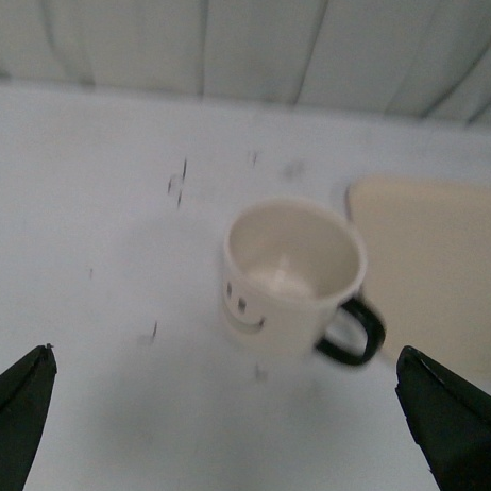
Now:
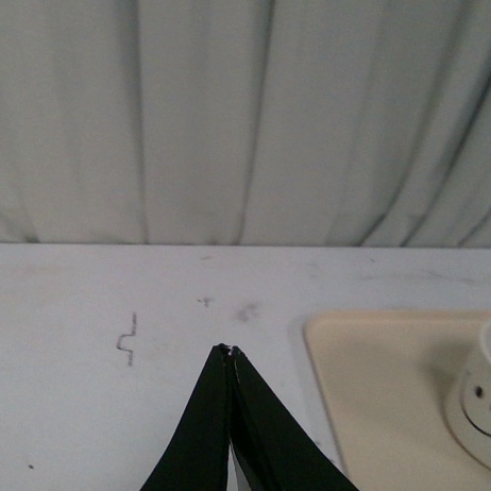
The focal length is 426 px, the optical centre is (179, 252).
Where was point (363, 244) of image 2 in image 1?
[428, 115]
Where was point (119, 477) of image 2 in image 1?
[165, 288]
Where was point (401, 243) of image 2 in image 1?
[469, 118]
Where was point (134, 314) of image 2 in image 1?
[185, 159]
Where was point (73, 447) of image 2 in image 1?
[127, 262]
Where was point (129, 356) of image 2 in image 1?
[178, 195]
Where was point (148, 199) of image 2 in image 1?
[209, 45]
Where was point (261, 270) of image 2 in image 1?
[315, 132]
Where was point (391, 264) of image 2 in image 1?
[451, 138]
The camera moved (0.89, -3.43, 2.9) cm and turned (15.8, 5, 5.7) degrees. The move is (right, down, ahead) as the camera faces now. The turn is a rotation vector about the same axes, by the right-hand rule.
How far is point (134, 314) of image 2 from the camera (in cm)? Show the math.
Match in image 1: (185, 159)
Lens distortion: small
Corrected for the turn = (185, 159) rotated by (-15.8, -5, -5.7) degrees = (145, 279)
Parallax in y = 279 − 314 = -35 px
Pixels from centre = 279 − 252 = 27 px
Depth = (focal length × move down − pixels from centre × move ahead) / parallax = (426 × (-3.43) − 27 × 2.9) / (-35) = (-1461.18 − 78.3) / (-35) = -1539.48 / (-35) = 44.0 cm
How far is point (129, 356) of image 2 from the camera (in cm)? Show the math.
Match in image 1: (178, 195)
Lens distortion: small
Corrected for the turn = (178, 195) rotated by (-15.8, -5, -5.7) degrees = (141, 315)
Parallax in y = 315 − 356 = -41 px
Pixels from centre = 315 − 252 = 63 px
Depth = (focal length × move down − pixels from centre × move ahead) / parallax = (426 × (-3.43) − 63 × 2.9) / (-41) = (-1461.18 − 182.7) / (-41) = -1643.88 / (-41) = 40.1 cm
